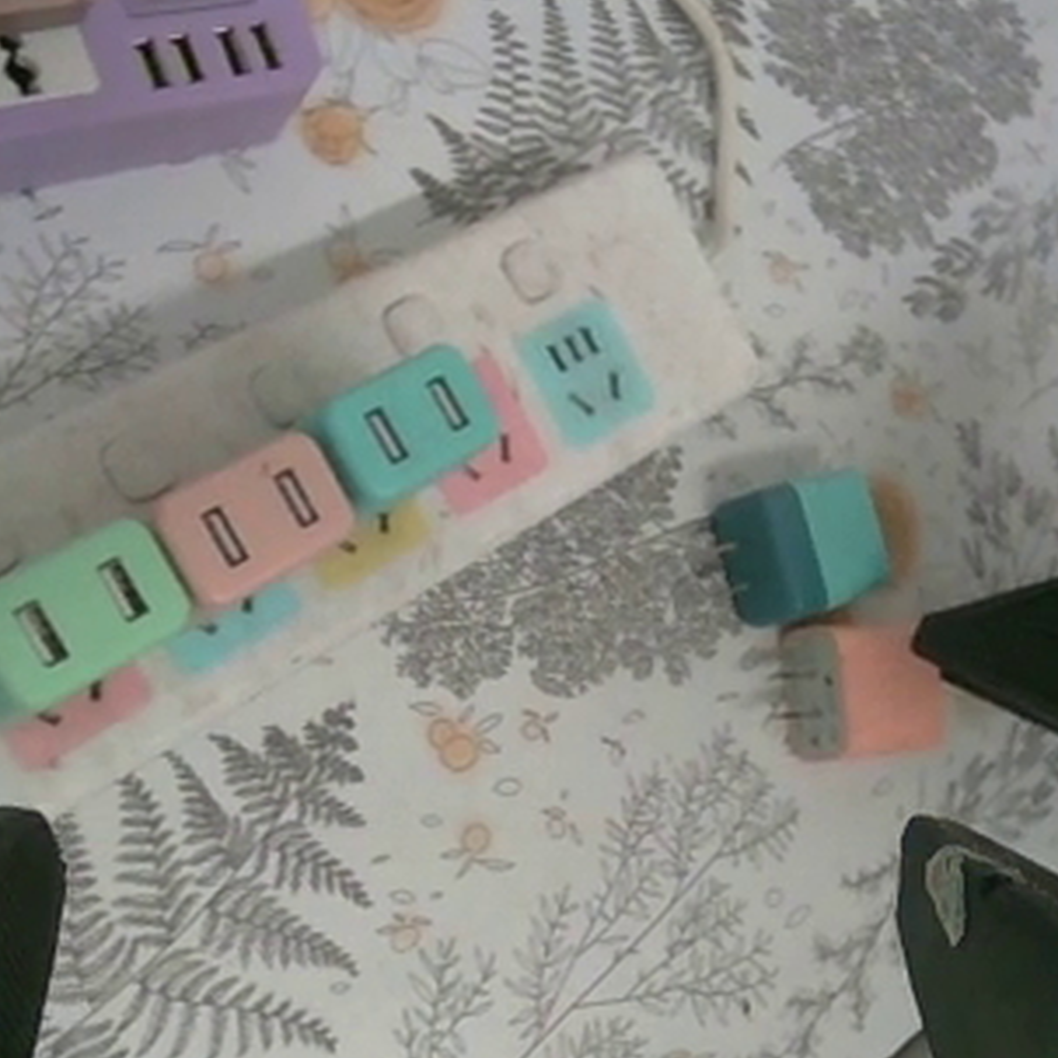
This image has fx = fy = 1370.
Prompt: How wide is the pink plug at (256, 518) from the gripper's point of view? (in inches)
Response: 1.0 inches

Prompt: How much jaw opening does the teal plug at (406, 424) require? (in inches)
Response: 1.0 inches

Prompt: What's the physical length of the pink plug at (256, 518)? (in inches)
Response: 1.5 inches

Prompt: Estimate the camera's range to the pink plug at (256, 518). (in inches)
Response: 11.0 inches

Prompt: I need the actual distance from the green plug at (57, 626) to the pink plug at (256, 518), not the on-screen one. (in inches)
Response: 1.8 inches

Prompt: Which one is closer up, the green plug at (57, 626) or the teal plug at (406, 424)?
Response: The green plug

